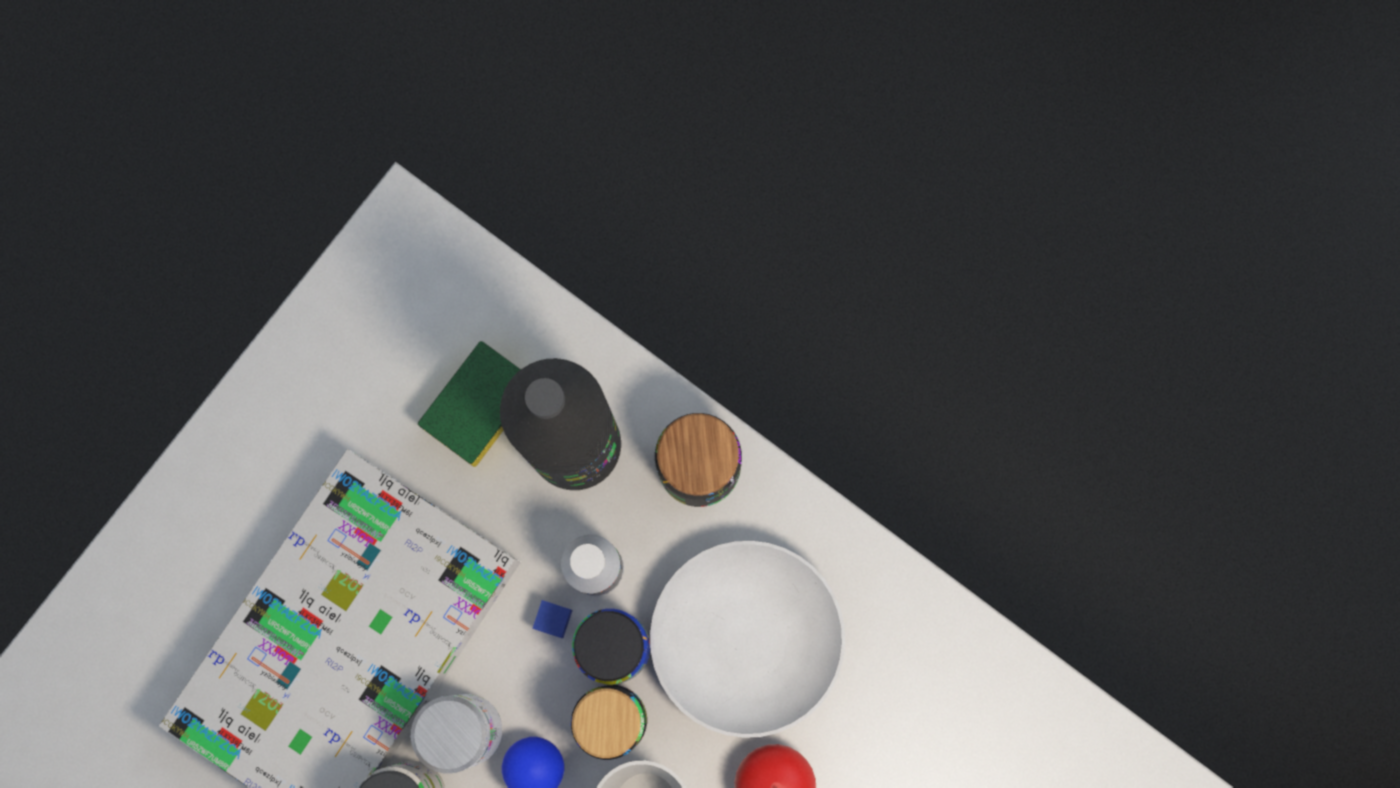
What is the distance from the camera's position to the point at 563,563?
1660mm

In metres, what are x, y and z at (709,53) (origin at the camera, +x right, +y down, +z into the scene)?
(0.013, -0.476, 2.606)

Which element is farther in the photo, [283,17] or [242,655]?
[283,17]

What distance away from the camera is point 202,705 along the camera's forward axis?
1.68 metres

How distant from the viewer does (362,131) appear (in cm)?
259.5

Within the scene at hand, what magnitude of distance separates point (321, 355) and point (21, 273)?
98.9 centimetres

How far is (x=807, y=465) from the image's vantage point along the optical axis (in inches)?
99.24

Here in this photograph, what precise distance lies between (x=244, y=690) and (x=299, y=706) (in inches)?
2.05

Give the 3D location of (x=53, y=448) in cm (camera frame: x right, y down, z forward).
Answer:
(-88.0, 7.4, 253.5)

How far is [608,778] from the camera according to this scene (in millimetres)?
1618

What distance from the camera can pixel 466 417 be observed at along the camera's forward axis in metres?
1.74

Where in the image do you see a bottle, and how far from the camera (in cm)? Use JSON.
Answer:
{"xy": [592, 565], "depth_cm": 162.8}

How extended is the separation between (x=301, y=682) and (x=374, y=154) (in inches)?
42.91

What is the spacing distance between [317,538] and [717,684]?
391mm

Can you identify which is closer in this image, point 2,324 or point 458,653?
point 458,653

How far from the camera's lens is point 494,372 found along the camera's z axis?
174.0cm

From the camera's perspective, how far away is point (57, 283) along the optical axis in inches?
101.13
